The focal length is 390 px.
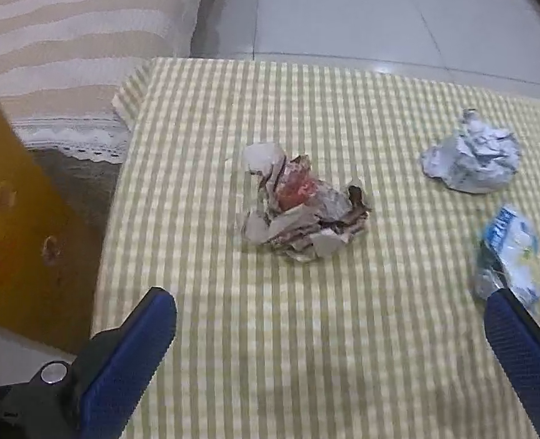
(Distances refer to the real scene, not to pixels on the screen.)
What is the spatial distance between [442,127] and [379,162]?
83 mm

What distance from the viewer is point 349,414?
210mm

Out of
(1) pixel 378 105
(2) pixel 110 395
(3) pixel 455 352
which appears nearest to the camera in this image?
(2) pixel 110 395

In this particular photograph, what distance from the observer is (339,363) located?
0.225m

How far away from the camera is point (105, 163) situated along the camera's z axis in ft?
1.167

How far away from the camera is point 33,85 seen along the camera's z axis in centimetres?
39.4

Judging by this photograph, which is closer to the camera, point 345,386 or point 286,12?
point 345,386

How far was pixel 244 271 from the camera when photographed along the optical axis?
25.0cm

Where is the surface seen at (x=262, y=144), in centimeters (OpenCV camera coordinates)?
(-0.5, -4.7, 24.2)

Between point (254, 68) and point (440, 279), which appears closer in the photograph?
point (440, 279)

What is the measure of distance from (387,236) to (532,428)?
0.185 m

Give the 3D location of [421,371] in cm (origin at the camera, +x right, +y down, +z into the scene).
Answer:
(9.4, 10.0, 22.2)

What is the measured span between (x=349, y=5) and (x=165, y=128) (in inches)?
43.85

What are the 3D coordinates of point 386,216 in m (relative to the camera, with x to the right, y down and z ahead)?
(0.085, -0.001, 0.272)

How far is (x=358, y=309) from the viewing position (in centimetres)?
24.1

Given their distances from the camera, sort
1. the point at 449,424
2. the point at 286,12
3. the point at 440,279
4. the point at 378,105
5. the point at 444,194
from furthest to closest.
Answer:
the point at 286,12 → the point at 378,105 → the point at 444,194 → the point at 440,279 → the point at 449,424

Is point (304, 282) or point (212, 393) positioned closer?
point (212, 393)

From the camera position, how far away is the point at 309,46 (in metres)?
1.022

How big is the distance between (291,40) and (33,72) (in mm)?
797

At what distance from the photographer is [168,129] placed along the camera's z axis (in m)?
0.301

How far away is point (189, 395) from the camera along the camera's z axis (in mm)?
212

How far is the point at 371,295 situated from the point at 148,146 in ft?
0.658

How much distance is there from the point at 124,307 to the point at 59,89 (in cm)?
30.1
